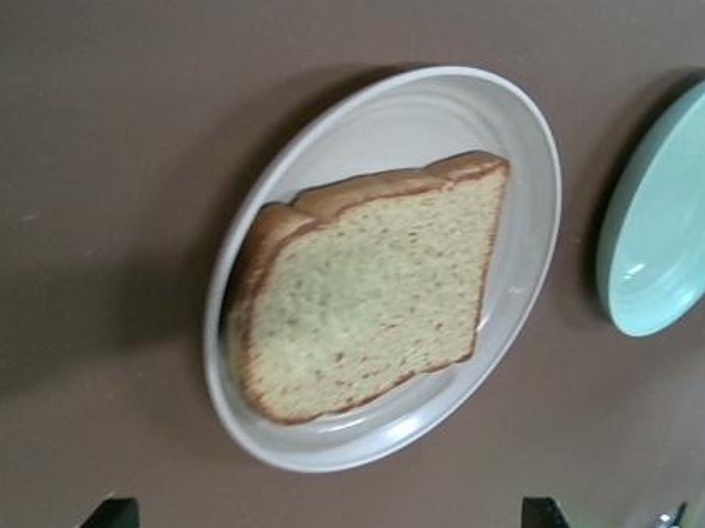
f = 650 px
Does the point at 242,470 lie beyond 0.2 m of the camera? Yes
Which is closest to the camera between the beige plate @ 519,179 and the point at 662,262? beige plate @ 519,179
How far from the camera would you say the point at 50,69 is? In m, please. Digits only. 0.191
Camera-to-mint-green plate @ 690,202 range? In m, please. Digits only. 0.472
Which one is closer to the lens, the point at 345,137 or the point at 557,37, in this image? point at 345,137
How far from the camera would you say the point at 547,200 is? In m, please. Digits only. 0.337
